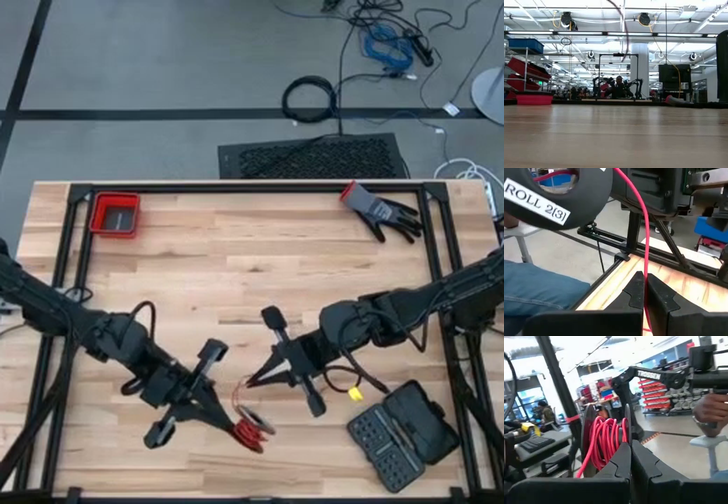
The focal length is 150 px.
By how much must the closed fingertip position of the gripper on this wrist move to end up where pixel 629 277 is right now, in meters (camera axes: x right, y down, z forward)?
(0.024, 0.067, 0.396)

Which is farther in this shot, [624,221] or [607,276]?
[624,221]

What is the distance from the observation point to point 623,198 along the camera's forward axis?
12.6 centimetres

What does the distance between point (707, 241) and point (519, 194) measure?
213.5 centimetres

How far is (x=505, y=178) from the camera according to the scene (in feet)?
0.250

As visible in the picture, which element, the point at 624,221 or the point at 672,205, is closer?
the point at 672,205

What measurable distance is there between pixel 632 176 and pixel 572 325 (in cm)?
11.5

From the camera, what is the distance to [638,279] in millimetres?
88

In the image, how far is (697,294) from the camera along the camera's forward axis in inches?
17.68

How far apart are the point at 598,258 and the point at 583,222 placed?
1.749 m

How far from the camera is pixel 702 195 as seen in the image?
114 mm

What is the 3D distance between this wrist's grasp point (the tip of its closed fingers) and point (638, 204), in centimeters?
6.2

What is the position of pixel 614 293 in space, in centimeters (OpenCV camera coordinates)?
(-0.3, 12.3, 44.5)

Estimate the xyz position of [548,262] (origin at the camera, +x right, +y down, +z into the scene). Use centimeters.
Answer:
(-73.3, 12.0, 172.7)

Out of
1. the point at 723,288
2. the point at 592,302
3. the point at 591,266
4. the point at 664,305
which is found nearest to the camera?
the point at 664,305

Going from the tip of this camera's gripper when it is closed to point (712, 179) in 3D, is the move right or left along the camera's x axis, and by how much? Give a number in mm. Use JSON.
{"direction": "right", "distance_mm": 45}

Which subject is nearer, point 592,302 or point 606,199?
point 606,199

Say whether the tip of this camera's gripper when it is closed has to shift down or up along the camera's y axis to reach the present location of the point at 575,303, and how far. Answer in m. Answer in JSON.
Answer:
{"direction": "down", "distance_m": 0.119}

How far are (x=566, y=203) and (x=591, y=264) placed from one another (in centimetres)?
167.4

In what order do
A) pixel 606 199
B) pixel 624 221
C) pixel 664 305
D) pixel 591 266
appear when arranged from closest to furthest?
pixel 664 305, pixel 606 199, pixel 591 266, pixel 624 221

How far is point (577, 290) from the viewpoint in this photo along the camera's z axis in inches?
21.21

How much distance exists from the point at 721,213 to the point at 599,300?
0.385 metres

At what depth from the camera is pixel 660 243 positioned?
69.3cm

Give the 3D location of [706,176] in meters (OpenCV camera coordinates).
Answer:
(0.065, -0.055, 0.103)

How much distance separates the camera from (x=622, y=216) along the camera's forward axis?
2937 millimetres

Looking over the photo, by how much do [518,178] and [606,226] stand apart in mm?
2488

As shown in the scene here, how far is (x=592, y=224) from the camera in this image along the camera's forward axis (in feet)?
2.335
